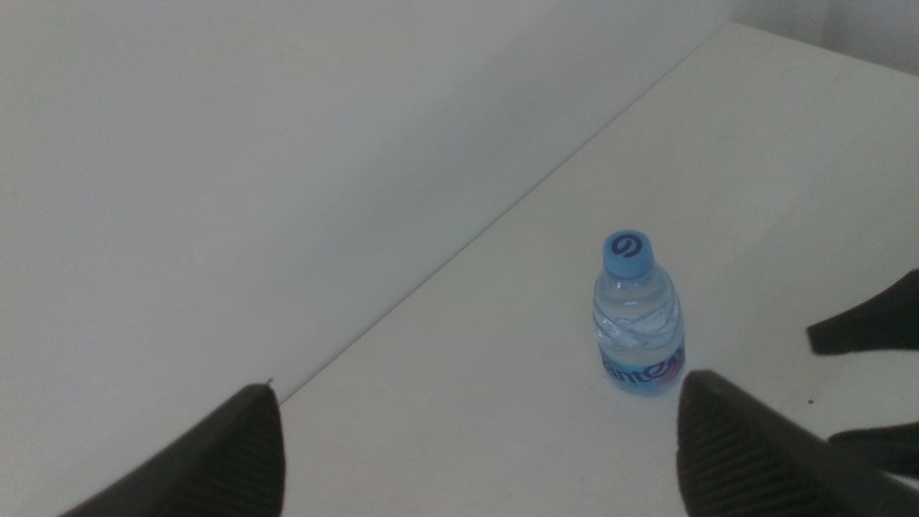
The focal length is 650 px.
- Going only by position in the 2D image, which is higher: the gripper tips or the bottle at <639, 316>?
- the bottle at <639, 316>
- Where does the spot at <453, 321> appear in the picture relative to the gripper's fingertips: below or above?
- above
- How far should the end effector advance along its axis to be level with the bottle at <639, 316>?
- 11 inches
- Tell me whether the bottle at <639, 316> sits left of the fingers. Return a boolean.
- false
